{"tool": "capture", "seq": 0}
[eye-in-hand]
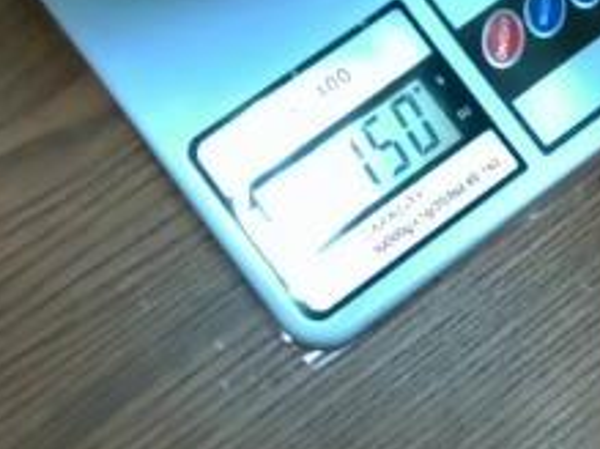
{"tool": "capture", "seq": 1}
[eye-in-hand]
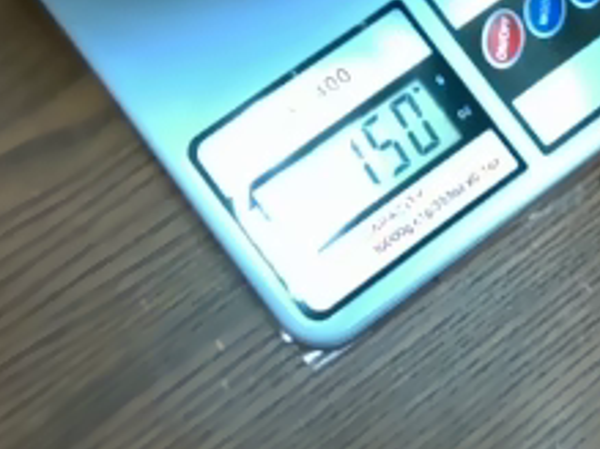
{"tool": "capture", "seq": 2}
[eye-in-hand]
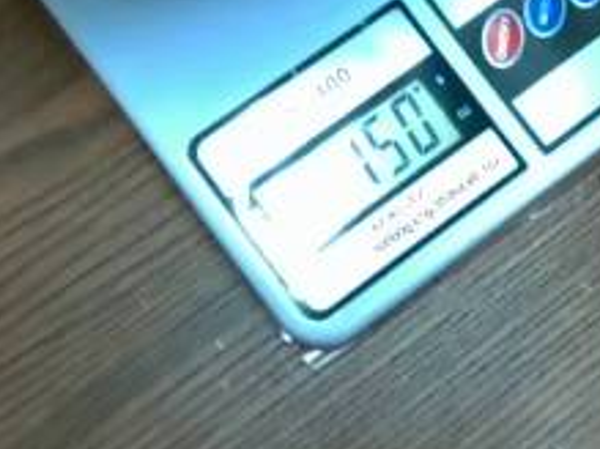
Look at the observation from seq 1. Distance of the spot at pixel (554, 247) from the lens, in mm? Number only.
233
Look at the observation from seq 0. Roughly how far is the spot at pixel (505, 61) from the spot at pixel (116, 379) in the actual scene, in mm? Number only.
130
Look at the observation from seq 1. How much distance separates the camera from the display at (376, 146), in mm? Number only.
226
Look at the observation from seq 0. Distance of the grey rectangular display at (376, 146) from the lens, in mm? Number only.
226
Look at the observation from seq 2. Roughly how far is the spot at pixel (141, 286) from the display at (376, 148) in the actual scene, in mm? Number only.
72
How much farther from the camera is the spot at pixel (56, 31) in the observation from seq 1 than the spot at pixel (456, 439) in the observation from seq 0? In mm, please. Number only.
39
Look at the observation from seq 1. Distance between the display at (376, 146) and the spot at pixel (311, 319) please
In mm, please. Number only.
47
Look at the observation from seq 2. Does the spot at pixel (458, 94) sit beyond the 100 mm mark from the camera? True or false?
true
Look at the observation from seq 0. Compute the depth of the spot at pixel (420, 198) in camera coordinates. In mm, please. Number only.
224
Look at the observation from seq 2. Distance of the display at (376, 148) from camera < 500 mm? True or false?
true
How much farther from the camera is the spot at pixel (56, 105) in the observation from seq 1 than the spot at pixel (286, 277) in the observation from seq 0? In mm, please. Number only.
35
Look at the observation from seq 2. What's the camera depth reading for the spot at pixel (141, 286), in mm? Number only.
241
